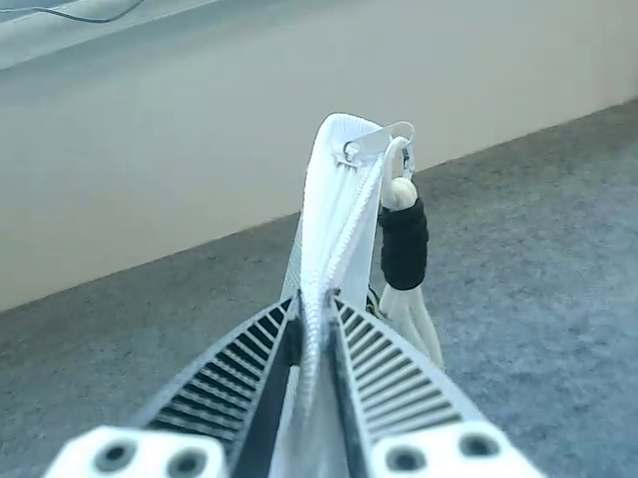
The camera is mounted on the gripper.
range to the pale wall seen at x=149, y=150 (millimetres): 547
range to the point at x=205, y=213 (millimetres): 619
range to the point at x=27, y=215 (millimetres): 560
range to the point at x=494, y=391 (millimetres): 340
